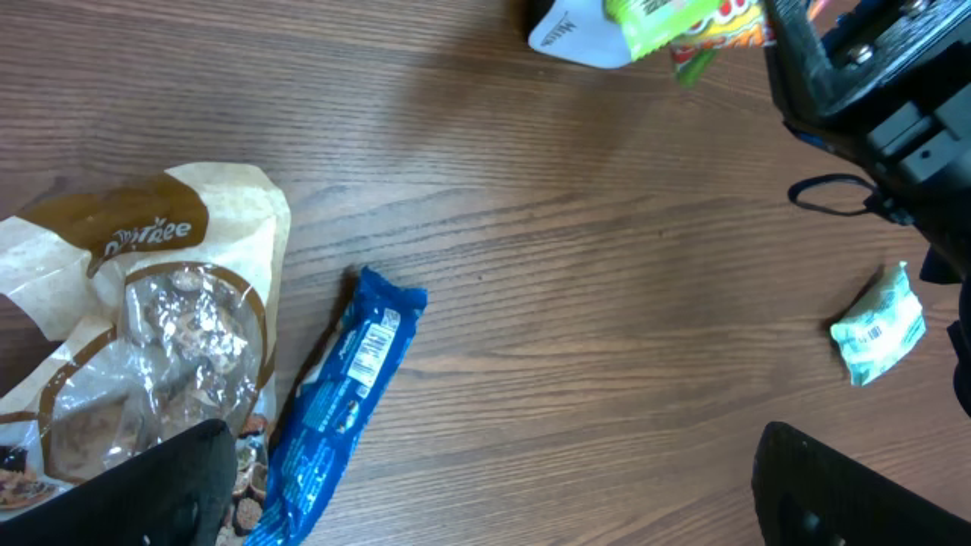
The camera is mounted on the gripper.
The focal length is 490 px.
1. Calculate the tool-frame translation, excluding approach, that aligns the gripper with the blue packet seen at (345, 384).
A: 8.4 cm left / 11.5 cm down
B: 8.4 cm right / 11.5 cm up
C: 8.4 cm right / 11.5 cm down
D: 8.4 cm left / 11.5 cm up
A: 8.4 cm left / 11.5 cm down
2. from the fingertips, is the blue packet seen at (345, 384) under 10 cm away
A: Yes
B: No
B: No
